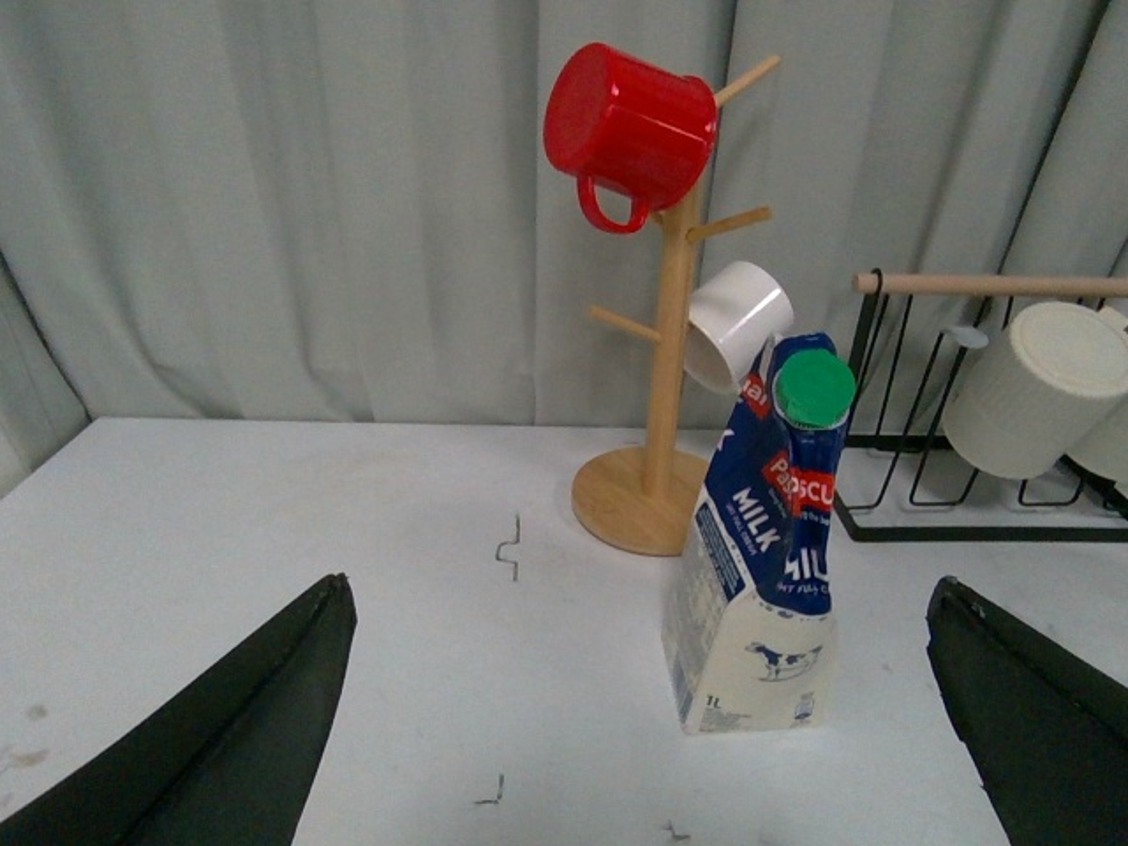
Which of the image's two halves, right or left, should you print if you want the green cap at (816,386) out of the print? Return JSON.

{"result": "left"}

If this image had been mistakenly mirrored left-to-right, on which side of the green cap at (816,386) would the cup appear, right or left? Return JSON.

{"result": "right"}

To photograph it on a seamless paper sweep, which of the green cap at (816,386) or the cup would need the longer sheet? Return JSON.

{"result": "the cup"}

